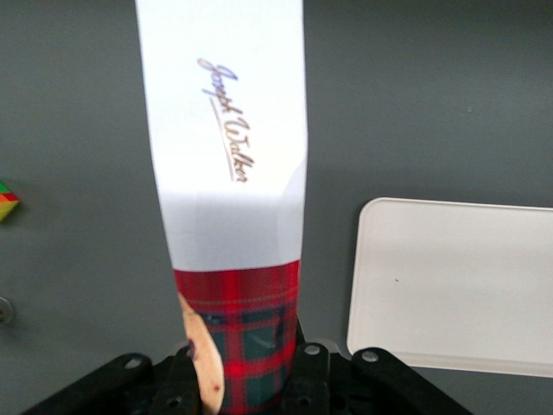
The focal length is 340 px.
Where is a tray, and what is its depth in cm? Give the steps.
Location: (454, 284)
Opposite edges: (449, 369), (459, 204)
Size in pixels = sqrt((459 - 449)**2 + (369 - 204)**2) = 165 px
Actual size ~ 26.2 cm
Depth = focal length * actual size / size in pixels = 340 * 26.2 / 165 = 54.0 cm
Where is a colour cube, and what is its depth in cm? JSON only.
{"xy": [8, 197], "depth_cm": 49.5}
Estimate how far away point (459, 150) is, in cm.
47.4
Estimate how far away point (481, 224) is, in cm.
48.5
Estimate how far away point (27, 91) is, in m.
0.50
